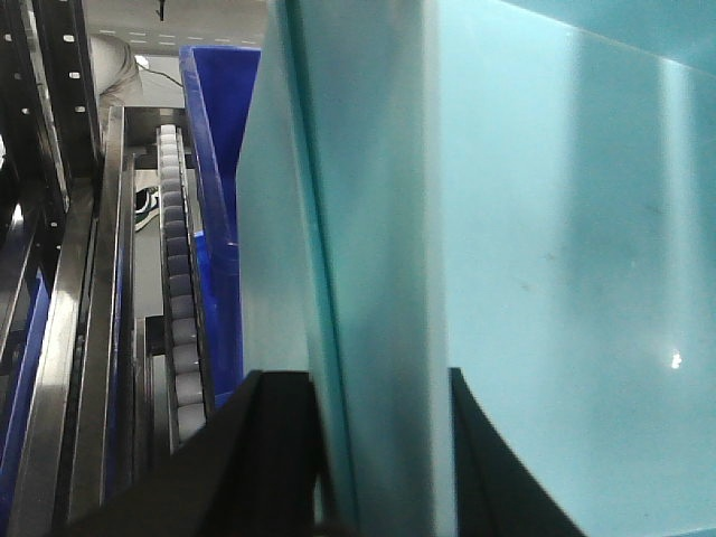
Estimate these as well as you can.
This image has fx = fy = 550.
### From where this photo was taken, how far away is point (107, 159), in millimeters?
762

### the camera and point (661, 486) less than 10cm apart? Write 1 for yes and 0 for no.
0

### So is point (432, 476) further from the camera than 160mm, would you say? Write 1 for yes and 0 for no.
0

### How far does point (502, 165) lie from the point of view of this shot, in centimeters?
21.3

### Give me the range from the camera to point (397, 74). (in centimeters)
8.8

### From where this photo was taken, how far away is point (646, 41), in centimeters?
25.0

